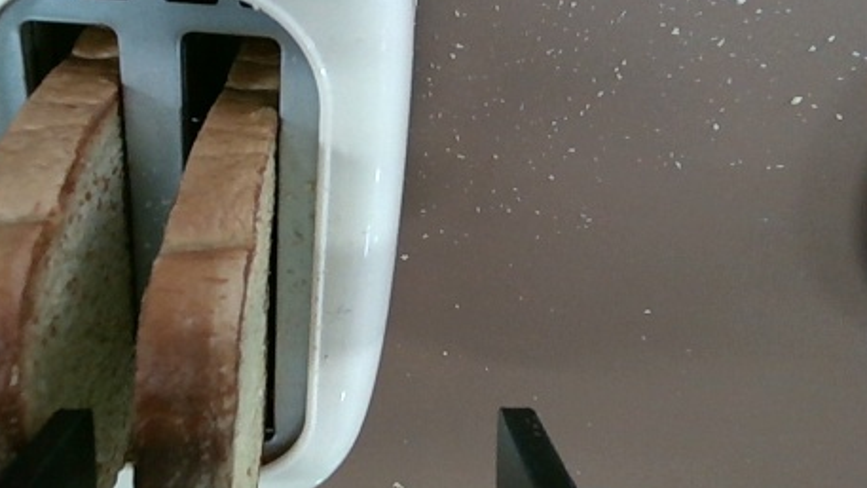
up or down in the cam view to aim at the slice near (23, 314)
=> up
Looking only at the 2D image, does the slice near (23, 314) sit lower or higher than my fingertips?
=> higher
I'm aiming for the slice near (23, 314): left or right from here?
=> left
